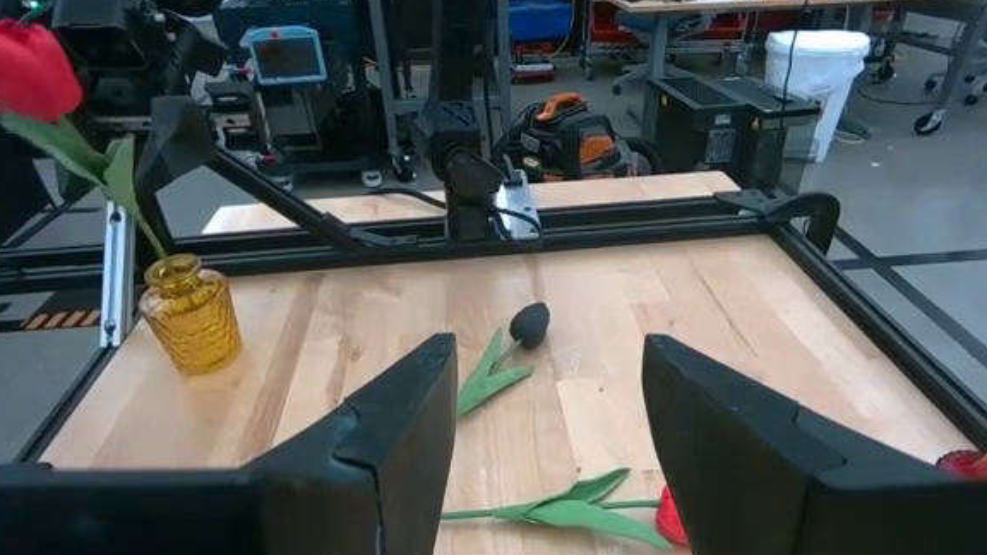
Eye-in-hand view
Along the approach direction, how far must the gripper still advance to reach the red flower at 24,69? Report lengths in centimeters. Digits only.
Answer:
22.9
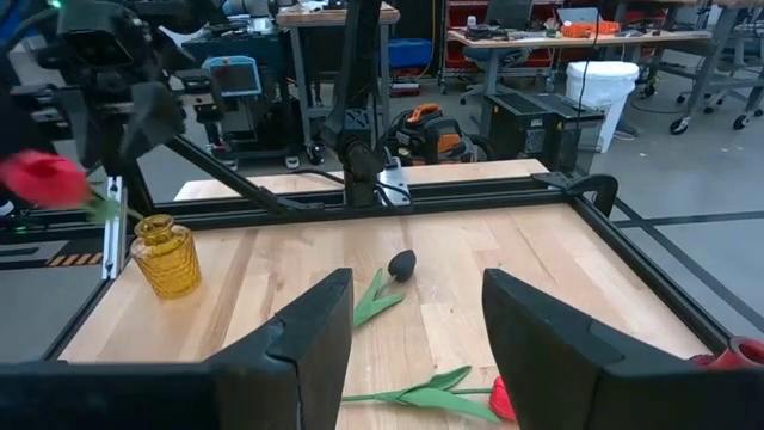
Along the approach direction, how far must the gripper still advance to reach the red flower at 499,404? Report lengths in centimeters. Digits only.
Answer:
17.4
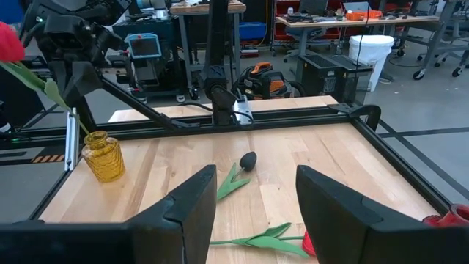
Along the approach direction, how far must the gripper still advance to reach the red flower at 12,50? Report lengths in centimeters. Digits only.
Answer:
22.0
